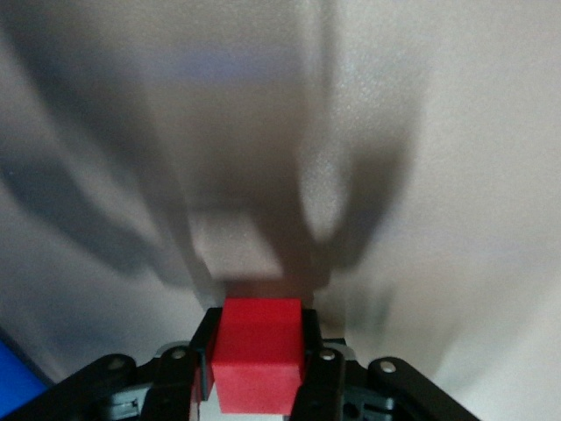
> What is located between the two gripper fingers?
A red block is between the two black gripper fingers.
> Depth to point [273, 145], please. A rough figure will do.
Its depth is about 11 cm.
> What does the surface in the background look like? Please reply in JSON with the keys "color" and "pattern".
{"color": "light grey", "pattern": "plain, with shadows across it"}
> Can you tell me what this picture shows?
A black robotic gripper holds a red block over a plain, light grey surface with dark shadows cast across it, and a bit of something blue shows at the lower left corner.
> How far does point [251, 40] lie from the point of view of this shot? A rough figure will do.
9 cm from the camera.
> The red cube @ [259, 354] is how far from the camera? A rough figure will do.
13 cm or so.
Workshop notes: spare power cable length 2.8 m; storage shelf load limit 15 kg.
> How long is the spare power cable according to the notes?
The spare power cable is 2.8 m long.
